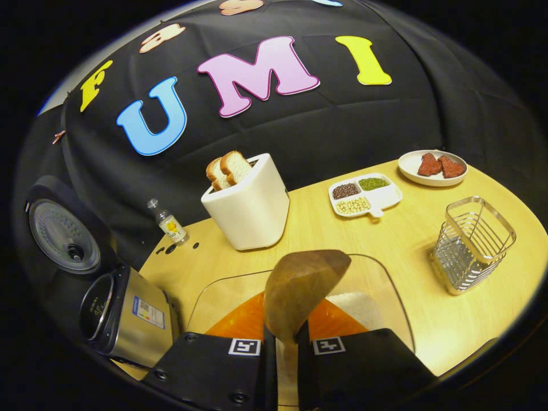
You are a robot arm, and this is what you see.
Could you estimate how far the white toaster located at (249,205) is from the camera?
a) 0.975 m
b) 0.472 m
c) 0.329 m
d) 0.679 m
c
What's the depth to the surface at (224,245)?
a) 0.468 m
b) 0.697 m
a
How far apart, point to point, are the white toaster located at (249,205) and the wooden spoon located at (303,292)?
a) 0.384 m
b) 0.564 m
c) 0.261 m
c
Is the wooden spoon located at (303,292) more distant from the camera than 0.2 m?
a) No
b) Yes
a
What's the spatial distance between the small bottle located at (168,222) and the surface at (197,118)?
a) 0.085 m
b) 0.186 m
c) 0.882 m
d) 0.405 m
d
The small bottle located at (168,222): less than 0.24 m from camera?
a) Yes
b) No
b
